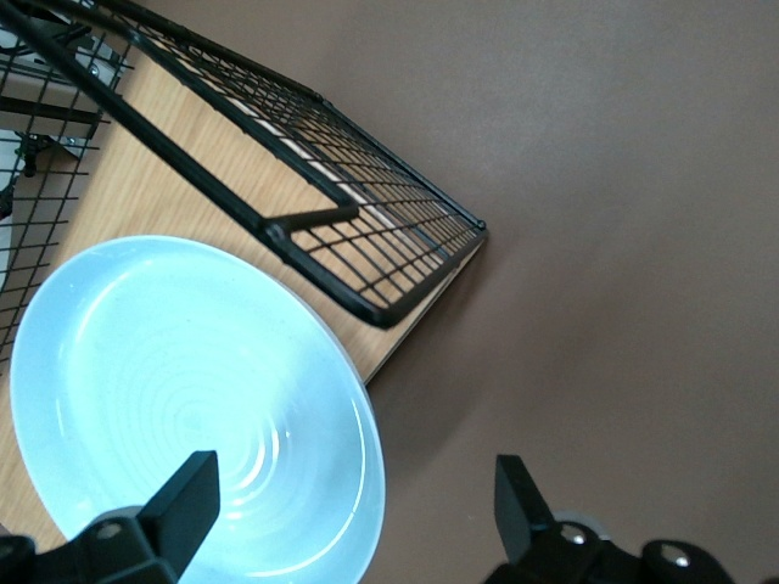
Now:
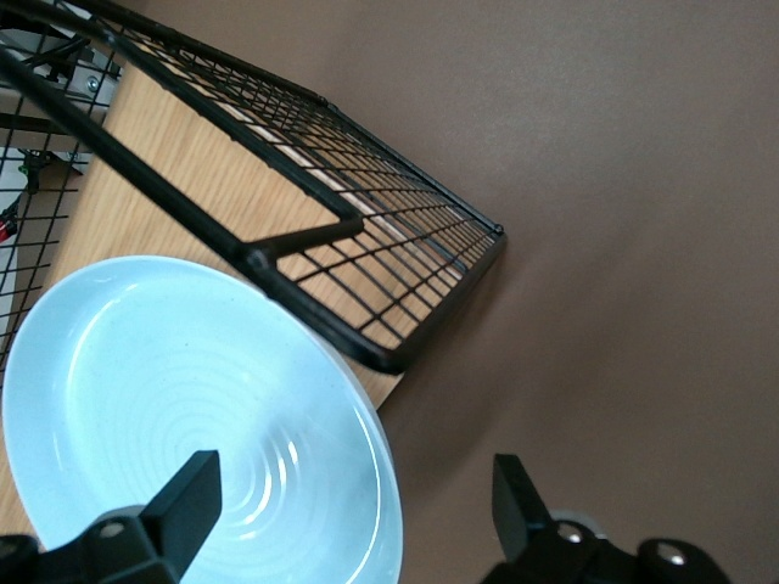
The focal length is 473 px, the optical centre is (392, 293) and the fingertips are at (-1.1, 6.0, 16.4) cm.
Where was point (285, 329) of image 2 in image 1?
[281, 306]
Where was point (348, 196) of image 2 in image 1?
[344, 187]
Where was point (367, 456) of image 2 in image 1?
[354, 427]
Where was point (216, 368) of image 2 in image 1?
[216, 341]
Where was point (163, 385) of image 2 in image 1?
[165, 358]
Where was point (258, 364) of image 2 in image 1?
[255, 339]
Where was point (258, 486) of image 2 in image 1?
[252, 453]
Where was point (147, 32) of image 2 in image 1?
[160, 28]
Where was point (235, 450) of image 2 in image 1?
[231, 420]
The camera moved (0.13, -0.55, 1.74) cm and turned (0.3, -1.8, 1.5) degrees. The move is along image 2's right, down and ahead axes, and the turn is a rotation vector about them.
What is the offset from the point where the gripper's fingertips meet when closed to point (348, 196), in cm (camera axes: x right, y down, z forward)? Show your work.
Match in image 1: (344, 187)
Lens distortion: small
Corrected for the turn = (344, 187) rotated by (-0.3, 1.8, -1.5) degrees = (356, 191)
Shift in x = 356 - 348 = 8 px, too small to triangulate
Estimated depth ≈ 15.4 cm
Right of the camera = (x - centre x) * depth / focal length = (348 - 392) * 15.4 / 473 = -1.4 cm
Down from the camera = (y - centre y) * depth / focal length = (196 - 293) * 15.4 / 473 = -3.2 cm
Offset = (right, down, depth) - fingertips = (-1.4, -3.2, 15.4) - (-1.1, 6.0, 16.4) = (-0.3, -9.2, -1.0) cm
Would closing now pinch that exact spot? no
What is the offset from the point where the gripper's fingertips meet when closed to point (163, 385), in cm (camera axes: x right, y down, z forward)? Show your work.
Match in image 1: (165, 358)
Lens distortion: small
Corrected for the turn = (165, 358) rotated by (-0.3, 1.8, -1.5) degrees = (185, 365)
Shift in x = 185 - 163 = 22 px
Pixels from centre = 185 - 392 = -207 px
Depth = (focal length * move right - pixels from centre * move ahead) / shift = (473 * 0.13 - (-207) * 1.74) / 22 = (61.49 - (-360.18)) / 22 = 421.67 / 22 = 19.2 cm
Right of the camera = (x - centre x) * depth / focal length = (163 - 392) * 19.2 / 473 = -9.3 cm
Down from the camera = (y - centre y) * depth / focal length = (385 - 293) * 19.2 / 473 = 3.7 cm
Offset = (right, down, depth) - fingertips = (-9.3, 3.7, 19.2) - (-1.1, 6.0, 16.4) = (-8.2, -2.3, 2.8) cm
Would closing now pinch that exact spot? no
